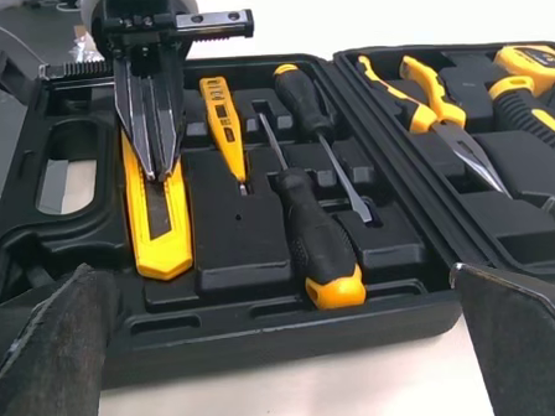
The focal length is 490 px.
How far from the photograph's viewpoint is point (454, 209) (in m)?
0.220

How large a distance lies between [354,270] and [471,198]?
80 millimetres

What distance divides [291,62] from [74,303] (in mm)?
289

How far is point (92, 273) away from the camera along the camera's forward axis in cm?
8.8

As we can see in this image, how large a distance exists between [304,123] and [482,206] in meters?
0.107

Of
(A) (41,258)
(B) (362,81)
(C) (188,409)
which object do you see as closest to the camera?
(C) (188,409)

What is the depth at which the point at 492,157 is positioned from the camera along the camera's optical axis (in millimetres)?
267

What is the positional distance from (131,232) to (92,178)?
62 millimetres

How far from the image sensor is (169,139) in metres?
0.232

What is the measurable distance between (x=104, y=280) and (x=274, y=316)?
9.1 cm

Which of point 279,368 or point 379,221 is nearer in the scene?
point 279,368

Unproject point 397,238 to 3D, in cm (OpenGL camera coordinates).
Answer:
(5.1, -1.3, -21.2)

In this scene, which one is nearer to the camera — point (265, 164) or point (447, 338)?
point (447, 338)

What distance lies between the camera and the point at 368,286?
199 mm

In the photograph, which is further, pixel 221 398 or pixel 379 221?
pixel 379 221

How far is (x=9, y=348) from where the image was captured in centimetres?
6.1

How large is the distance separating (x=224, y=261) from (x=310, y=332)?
0.046m

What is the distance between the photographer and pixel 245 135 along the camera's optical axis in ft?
0.907

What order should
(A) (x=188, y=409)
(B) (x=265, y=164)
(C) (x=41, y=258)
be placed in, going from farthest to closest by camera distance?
1. (B) (x=265, y=164)
2. (C) (x=41, y=258)
3. (A) (x=188, y=409)

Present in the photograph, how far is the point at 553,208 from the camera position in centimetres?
23.6

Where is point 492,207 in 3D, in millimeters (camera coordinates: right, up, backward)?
(100, 0, -232)

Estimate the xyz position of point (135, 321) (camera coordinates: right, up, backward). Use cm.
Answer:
(-5.3, -4.2, -17.8)

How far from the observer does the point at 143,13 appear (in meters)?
0.241
